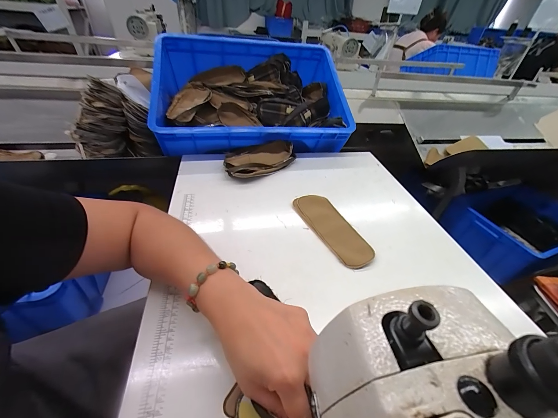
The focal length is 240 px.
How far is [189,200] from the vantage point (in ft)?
1.58

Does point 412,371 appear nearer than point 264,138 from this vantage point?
Yes

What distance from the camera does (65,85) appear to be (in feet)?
2.46

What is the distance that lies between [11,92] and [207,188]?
0.77 m

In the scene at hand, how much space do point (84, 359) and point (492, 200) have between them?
159.1 cm

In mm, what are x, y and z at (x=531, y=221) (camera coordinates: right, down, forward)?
(1143, 57, 1072)

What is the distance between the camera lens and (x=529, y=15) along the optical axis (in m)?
1.71

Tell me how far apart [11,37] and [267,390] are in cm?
151.2

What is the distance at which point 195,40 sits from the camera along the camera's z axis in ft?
2.22

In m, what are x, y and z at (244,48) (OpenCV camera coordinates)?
(-0.105, -0.483, 0.711)

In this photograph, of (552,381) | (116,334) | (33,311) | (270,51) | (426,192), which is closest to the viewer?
(552,381)

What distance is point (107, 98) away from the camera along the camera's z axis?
1.806 ft

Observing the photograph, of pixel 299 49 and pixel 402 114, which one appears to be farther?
pixel 402 114

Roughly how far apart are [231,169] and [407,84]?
0.94 meters

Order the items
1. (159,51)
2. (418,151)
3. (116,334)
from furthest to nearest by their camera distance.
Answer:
(418,151), (159,51), (116,334)

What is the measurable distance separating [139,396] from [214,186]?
14.56 inches

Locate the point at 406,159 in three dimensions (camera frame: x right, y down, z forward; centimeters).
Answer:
(94.3, -36.6, 175.6)

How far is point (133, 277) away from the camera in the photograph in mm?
699

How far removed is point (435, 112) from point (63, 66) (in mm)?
1375

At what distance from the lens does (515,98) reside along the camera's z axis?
1.12m

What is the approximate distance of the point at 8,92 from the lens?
0.72m

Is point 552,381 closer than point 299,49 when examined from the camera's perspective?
Yes

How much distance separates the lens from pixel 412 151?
67.04 inches
